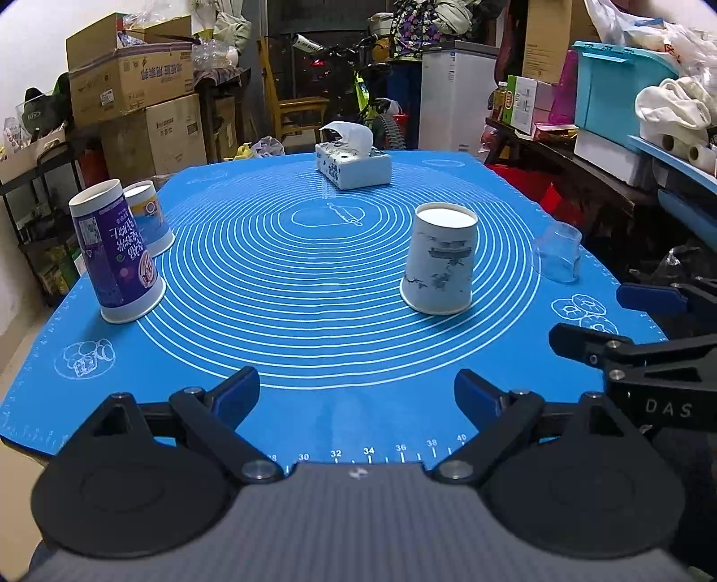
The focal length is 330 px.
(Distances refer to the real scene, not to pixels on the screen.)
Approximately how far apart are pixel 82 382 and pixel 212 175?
1.736ft

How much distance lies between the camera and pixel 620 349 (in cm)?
11.3

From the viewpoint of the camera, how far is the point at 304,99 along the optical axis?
216.3cm

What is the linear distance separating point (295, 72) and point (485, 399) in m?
3.40

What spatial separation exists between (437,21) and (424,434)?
222.8 cm

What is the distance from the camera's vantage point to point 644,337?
25.0 centimetres

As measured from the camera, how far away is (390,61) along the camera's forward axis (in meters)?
2.04

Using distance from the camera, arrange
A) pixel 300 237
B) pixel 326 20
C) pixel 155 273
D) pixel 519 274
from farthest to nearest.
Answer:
pixel 326 20
pixel 300 237
pixel 519 274
pixel 155 273

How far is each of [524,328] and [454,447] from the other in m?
0.14

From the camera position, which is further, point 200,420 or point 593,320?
point 593,320

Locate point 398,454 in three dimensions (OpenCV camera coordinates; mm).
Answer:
(24, 99, 187)

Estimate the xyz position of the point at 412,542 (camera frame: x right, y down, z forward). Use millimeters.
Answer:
(8, 39, 41)

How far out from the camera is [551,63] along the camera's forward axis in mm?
828

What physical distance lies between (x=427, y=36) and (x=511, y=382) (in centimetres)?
235.7

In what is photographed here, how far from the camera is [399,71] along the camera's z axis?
6.646ft

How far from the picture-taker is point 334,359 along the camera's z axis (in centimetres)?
24.9

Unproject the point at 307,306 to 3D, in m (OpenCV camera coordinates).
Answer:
(-0.046, 0.013, 0.297)

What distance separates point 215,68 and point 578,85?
4.820 feet

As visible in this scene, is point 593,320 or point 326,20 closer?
point 593,320

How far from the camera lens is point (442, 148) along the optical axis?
5.508 ft

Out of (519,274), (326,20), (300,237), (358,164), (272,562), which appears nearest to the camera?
(272,562)

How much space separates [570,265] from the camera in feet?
1.04

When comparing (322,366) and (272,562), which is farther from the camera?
(322,366)
